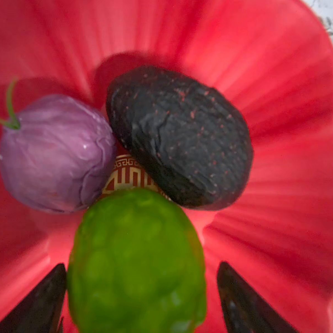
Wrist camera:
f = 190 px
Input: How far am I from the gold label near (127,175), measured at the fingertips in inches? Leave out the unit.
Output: 2.4
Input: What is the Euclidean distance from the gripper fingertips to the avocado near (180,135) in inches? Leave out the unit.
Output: 2.7
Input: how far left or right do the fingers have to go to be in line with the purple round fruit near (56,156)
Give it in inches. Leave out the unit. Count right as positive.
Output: -1.4
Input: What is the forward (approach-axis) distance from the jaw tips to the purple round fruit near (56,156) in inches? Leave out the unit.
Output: 0.5
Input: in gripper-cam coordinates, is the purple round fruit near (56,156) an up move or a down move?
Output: up
